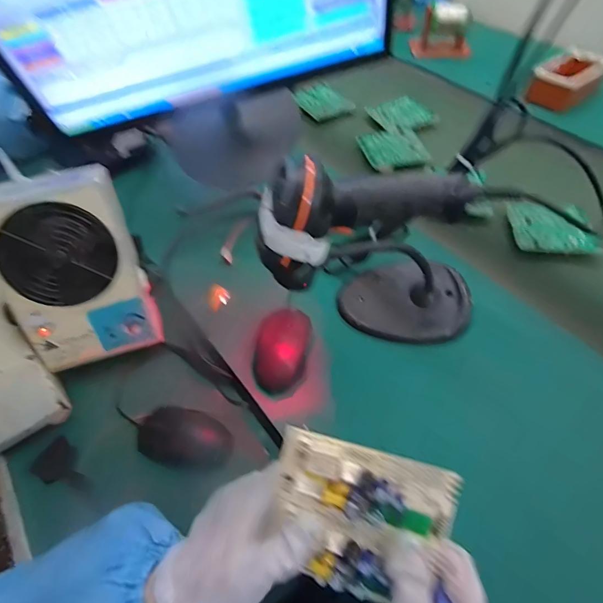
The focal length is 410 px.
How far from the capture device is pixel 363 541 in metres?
0.266

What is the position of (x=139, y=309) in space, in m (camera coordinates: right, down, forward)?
(-0.201, 0.010, 0.494)

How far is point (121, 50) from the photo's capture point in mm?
441

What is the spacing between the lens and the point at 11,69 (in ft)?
1.393

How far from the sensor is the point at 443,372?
720 millimetres

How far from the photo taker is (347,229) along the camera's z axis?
1.167 ft

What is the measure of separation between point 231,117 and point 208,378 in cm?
36.7

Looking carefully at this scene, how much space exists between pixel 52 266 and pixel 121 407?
0.189 m

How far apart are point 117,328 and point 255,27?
0.381 metres

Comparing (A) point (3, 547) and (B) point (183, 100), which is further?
(B) point (183, 100)

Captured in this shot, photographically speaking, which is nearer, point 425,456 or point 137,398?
point 137,398

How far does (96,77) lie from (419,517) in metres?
0.536

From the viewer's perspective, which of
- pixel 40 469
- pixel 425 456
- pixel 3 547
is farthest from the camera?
pixel 425 456

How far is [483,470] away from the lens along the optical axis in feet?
2.029

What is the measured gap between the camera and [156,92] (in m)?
0.486

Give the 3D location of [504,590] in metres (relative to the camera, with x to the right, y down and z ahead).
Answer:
(0.250, 0.358, 0.508)

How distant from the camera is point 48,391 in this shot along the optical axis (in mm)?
468

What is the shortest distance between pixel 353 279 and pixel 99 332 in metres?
0.334

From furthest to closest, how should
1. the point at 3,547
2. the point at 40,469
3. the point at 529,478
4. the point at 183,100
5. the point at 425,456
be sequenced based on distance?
the point at 425,456 → the point at 529,478 → the point at 183,100 → the point at 40,469 → the point at 3,547

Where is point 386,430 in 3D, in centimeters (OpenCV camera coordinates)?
(15.7, 24.3, 76.5)

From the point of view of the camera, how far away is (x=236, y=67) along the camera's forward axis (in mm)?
477

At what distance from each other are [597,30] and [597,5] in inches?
1.97
